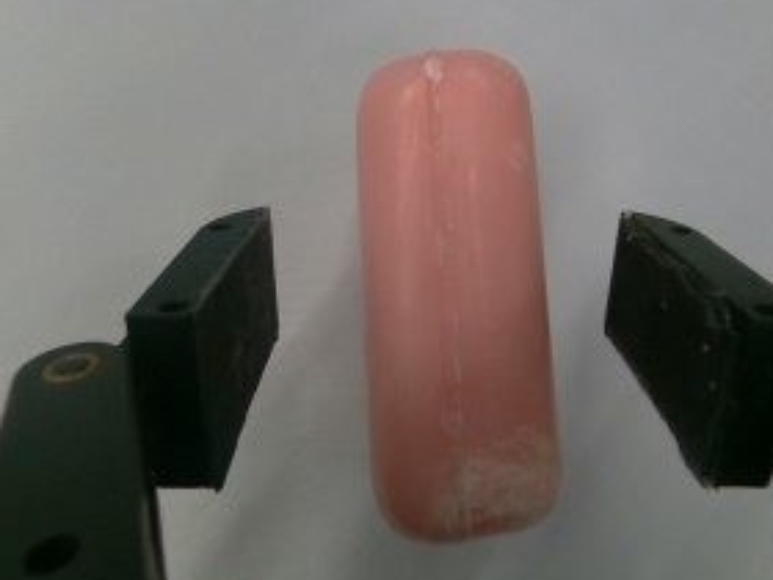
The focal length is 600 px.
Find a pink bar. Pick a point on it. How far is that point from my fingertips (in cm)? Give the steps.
Where the fingertips would meet: pixel (432, 242), depth ≈ 10.8 cm
Pink bar: pixel (456, 302), depth ≈ 9.3 cm
Ahead = object depth - fingertip depth = 9.3 - 10.8 = -1.5 cm
Right of the fingertips ≈ 0.3 cm
Down from the fingertips ≈ 1.0 cm
Straight-line distance = √(ahead² + right² + down²) = √((-1.5)² + 0.3² + 1.0²) = 1.8 cm
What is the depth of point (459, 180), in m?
0.095
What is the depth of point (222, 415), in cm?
8.0
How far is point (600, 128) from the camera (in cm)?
15.3
